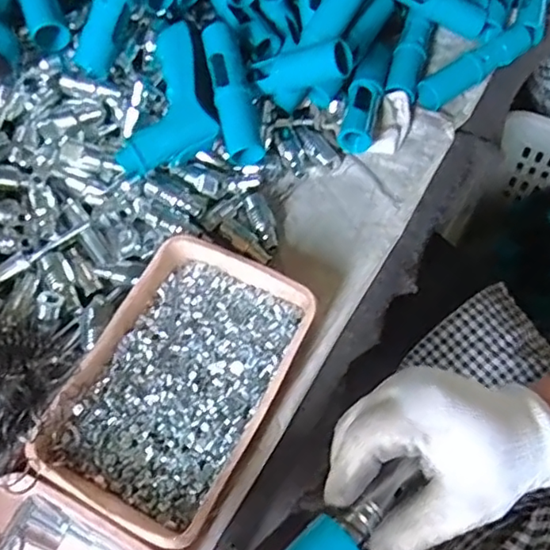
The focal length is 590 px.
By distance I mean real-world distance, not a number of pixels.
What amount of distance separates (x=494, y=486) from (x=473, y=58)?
0.413 metres

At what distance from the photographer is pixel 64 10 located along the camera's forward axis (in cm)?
52.9

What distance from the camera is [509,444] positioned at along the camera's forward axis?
28.8 cm

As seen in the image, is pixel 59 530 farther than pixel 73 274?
No

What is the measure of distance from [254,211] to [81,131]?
0.165 m

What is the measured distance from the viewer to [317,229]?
0.516 metres

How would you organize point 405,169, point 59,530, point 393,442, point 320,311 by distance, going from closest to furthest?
point 393,442
point 59,530
point 320,311
point 405,169

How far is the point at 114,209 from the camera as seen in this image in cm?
51.6

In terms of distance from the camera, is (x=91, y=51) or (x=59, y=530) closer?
(x=59, y=530)

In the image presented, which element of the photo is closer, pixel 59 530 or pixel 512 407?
pixel 512 407

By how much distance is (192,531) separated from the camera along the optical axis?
37.7cm

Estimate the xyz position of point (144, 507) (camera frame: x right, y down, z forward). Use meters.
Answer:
(-0.088, 0.160, 0.405)

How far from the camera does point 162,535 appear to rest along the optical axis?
1.246 ft

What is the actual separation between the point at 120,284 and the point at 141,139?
12.0 cm

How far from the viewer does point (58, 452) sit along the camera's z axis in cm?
42.0

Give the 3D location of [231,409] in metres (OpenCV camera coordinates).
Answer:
(-0.031, 0.099, 0.432)

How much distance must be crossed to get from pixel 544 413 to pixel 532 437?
1.8cm

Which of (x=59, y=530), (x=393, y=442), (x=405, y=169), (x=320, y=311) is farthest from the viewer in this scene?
(x=405, y=169)

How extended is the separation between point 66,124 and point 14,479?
286mm

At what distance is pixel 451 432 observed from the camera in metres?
0.285

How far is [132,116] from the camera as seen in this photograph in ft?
1.706

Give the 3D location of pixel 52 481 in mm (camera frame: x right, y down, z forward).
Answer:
(-147, 138, 399)

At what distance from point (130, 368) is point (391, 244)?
0.772 feet
